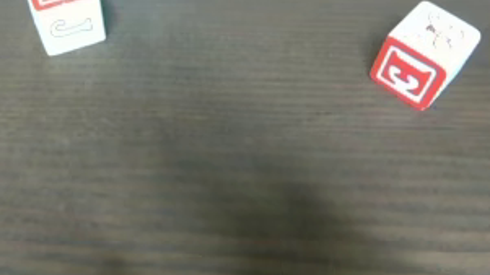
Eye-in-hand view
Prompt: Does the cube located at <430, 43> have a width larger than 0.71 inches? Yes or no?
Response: yes

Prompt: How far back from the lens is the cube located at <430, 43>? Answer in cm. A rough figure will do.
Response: 22

